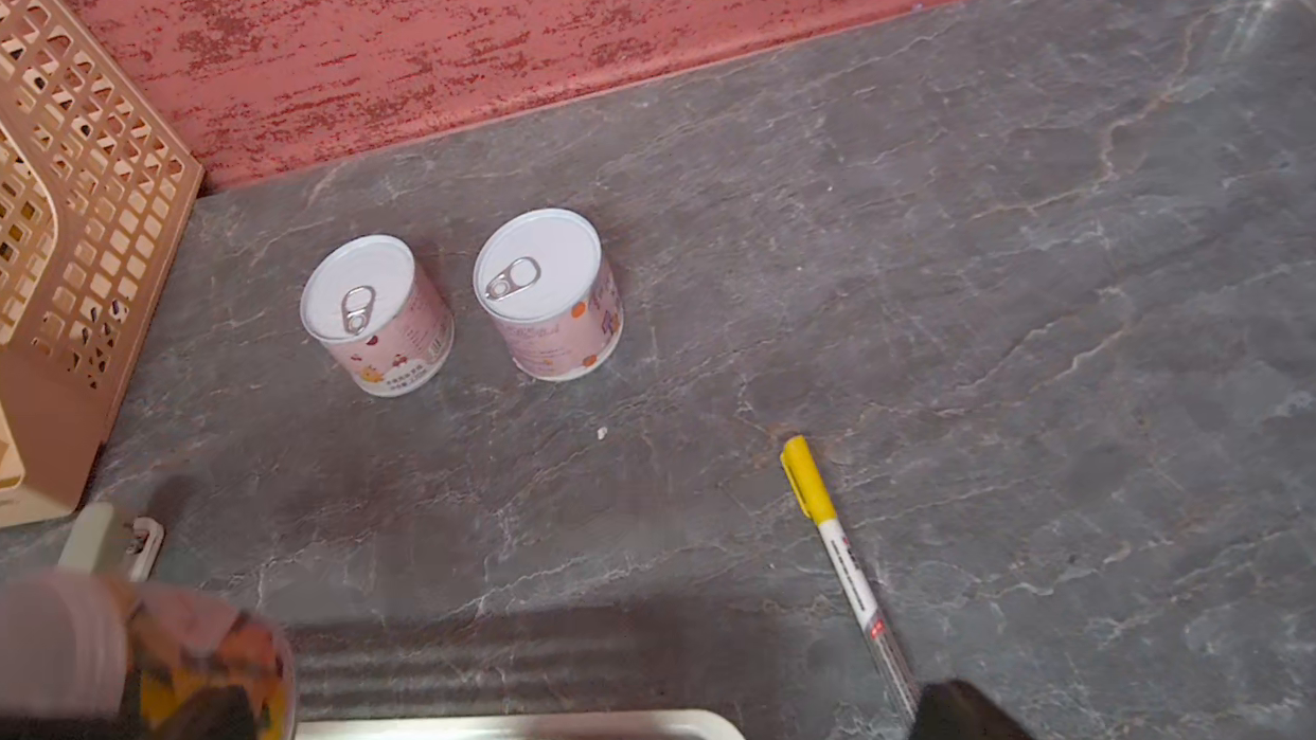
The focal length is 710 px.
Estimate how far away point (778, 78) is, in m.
0.523
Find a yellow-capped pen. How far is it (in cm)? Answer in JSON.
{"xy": [799, 465], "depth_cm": 35.3}
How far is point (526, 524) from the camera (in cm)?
38.6
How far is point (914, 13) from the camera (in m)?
0.520
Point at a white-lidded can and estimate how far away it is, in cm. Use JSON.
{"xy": [375, 311], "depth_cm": 42.0}
